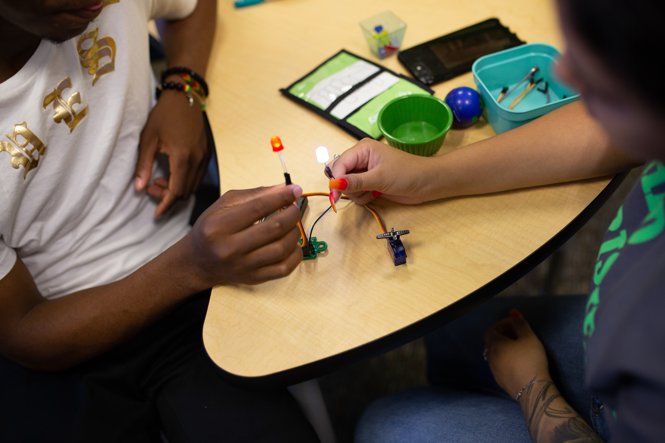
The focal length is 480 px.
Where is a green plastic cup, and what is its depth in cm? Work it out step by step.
Position in the image: (415, 123)
Opposite edges: (378, 122), (451, 125)
Apparent size = sqrt((451 - 378)^2 + (125 - 122)^2) = 73 px
True size: about 8.0 cm
Distance = focal length * true size / apparent size = 480 * 8.0 / 73 = 52.6 cm
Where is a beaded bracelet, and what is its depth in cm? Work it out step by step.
Position in the image: (188, 87)
Opposite edges: (159, 75), (207, 94)
Apparent size = sqrt((207 - 159)^2 + (94 - 75)^2) = 52 px
True size: about 6.7 cm
Distance = focal length * true size / apparent size = 480 * 6.7 / 52 = 61.8 cm
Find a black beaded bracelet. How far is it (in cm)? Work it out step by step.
Position in the image: (183, 90)
Opposite edges: (158, 85), (205, 101)
Apparent size = sqrt((205 - 158)^2 + (101 - 85)^2) = 50 px
True size: about 6.4 cm
Distance = focal length * true size / apparent size = 480 * 6.4 / 50 = 61.4 cm
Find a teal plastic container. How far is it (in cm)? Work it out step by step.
Position in the image: (512, 75)
Opposite edges: (480, 94), (554, 75)
Apparent size = sqrt((554 - 480)^2 + (94 - 75)^2) = 76 px
True size: about 8.8 cm
Distance = focal length * true size / apparent size = 480 * 8.8 / 76 = 55.6 cm
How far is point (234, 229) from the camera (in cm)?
42.0
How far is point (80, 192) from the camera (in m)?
0.524
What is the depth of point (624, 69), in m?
0.276
